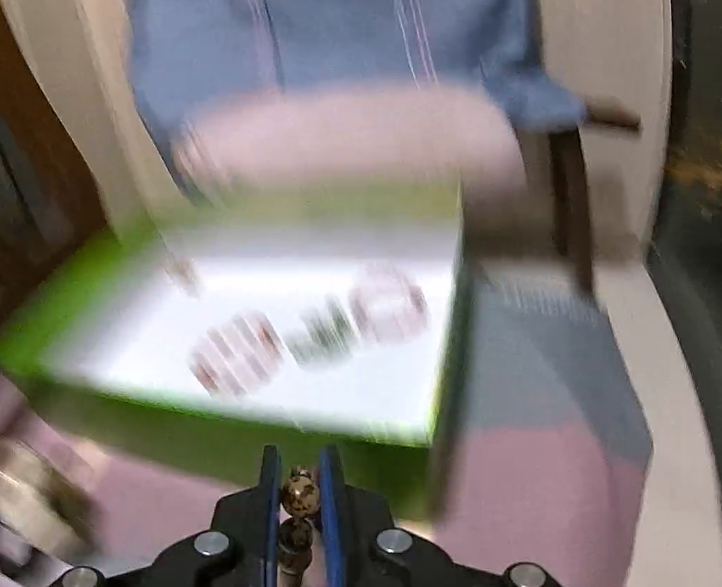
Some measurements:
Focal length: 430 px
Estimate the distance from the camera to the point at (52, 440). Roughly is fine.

~23 centimetres

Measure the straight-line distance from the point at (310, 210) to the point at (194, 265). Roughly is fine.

~13 centimetres

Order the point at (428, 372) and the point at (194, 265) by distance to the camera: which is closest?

the point at (428, 372)

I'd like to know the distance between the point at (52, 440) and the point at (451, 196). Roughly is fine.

~33 centimetres

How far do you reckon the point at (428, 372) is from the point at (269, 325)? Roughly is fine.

~12 centimetres

